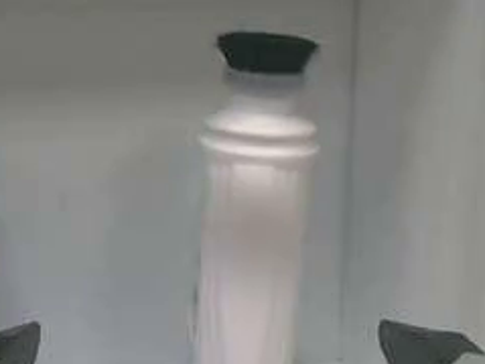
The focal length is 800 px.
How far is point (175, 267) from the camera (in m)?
0.330
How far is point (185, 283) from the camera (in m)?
0.331
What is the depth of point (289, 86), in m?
0.249
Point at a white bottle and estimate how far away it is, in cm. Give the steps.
Position in the image: (260, 147)
Endpoints: (205, 219), (304, 222)
Size in pixels = sqrt((304 - 205)^2 + (222 - 219)^2) = 99 px
Actual size ≈ 3.1 cm
Distance = focal length * actual size / size in pixels = 800 * 3.1 / 99 = 25.1 cm
